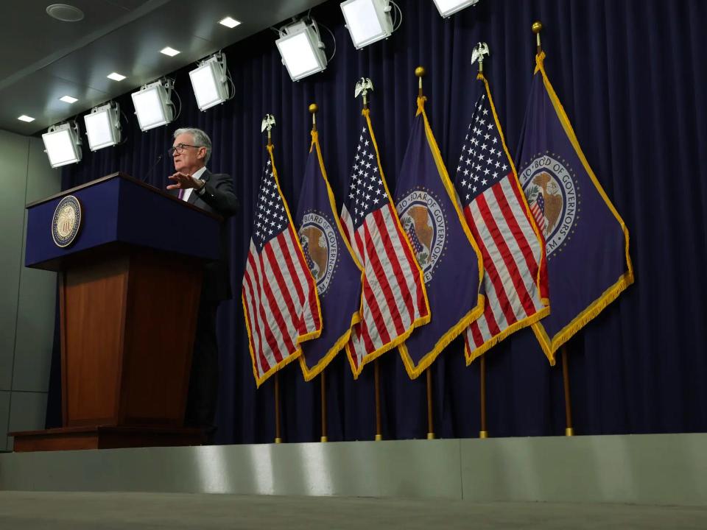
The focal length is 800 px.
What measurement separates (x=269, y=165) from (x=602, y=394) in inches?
104

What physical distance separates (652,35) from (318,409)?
2771mm

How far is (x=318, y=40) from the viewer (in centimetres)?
512

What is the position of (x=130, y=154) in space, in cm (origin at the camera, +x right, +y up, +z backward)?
(-184, 91, -658)

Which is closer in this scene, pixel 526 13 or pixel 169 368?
pixel 169 368

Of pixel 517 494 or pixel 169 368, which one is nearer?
pixel 517 494

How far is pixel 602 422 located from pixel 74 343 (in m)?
2.37

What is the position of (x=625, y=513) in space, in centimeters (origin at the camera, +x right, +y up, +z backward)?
(52, -47, -152)

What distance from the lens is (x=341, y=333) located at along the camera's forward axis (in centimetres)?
458

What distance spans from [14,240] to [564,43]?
16.2 feet

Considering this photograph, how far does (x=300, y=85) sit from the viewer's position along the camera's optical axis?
17.8ft

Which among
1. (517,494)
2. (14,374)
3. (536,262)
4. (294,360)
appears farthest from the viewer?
(14,374)

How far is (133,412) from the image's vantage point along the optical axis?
3113 mm

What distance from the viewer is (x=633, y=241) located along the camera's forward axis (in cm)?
371

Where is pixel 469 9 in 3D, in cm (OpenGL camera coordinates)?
(67, 147, -461)

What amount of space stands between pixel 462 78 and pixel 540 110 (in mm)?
649

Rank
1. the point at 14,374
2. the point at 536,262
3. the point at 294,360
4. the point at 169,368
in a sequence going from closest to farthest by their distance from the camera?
the point at 169,368, the point at 536,262, the point at 294,360, the point at 14,374

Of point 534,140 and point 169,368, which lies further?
point 534,140

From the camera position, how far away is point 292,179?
5.31m

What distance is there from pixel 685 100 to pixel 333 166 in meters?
2.18

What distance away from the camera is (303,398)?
4859 millimetres

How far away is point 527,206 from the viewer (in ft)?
12.9

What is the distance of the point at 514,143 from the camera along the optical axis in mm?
4230
